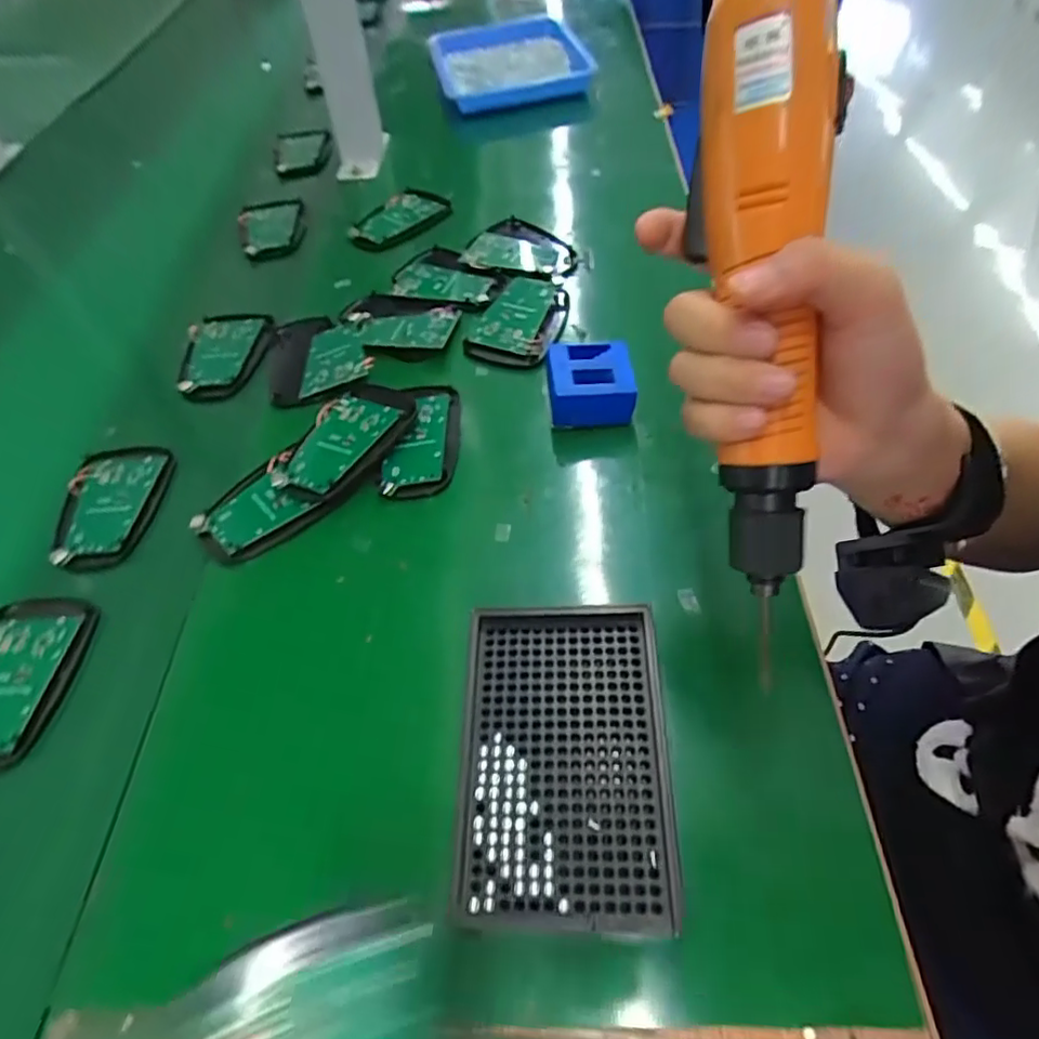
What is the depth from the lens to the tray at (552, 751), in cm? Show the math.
Edge pixels: (567, 609), (567, 930)
Physical size across the view ≈ 14.2 cm
Size in the image = 930 − 609 = 321 px
Focal length ≈ 640 px
Distance = focal length × physical size / size in the image = 640 × 14.2 / 321 = 28.3 cm
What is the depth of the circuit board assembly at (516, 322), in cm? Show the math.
Edge pixels: (551, 281), (492, 364)
Physical size across the view ≈ 7.7 cm
Size in the image = √((551 − 492)² + (364 − 281)²) = 102 px
Distance = focal length × physical size / size in the image = 640 × 7.7 / 102 = 48.3 cm
